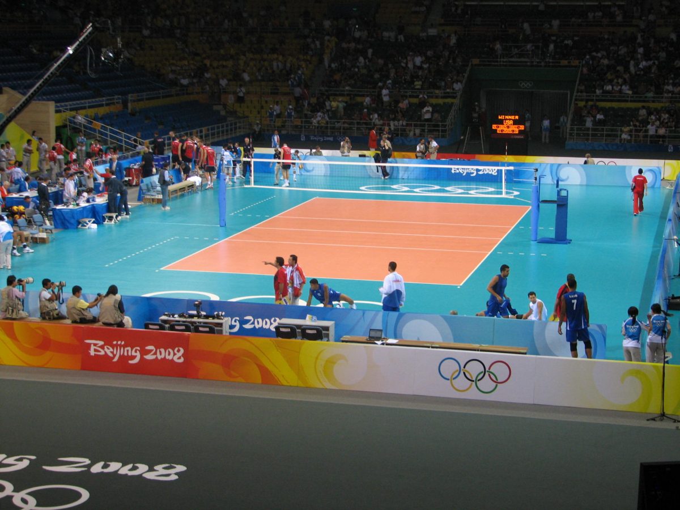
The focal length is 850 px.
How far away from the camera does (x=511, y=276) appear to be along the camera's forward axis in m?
20.4

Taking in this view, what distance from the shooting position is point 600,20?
5019 cm

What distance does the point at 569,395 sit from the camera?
42.1 feet

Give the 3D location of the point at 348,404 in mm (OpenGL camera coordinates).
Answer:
(125, -2266, -12961)

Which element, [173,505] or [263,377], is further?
[263,377]

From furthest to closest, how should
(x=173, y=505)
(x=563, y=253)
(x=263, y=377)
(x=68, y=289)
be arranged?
(x=563, y=253) → (x=68, y=289) → (x=263, y=377) → (x=173, y=505)

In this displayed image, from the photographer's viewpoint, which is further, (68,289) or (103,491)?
(68,289)

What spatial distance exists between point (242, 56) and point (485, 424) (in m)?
41.3

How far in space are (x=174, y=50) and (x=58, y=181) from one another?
80.0ft

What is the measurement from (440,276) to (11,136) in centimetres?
1919

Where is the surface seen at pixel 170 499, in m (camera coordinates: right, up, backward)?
(-2.00, -2.89, -10.08)

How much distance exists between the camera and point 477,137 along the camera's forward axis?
1876 inches

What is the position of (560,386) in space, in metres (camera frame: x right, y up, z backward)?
(3.31, -1.97, -12.82)

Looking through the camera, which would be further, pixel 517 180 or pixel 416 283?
pixel 517 180

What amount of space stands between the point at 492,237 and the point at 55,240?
12.4 meters

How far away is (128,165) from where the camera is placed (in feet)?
105

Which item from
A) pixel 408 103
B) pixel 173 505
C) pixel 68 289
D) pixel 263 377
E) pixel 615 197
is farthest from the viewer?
pixel 408 103

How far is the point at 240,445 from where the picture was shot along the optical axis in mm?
11516

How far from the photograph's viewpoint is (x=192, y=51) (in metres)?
50.4

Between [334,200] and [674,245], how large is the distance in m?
14.5

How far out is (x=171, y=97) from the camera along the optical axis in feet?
151

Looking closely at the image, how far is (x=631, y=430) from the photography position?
12016 millimetres

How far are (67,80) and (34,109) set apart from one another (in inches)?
292
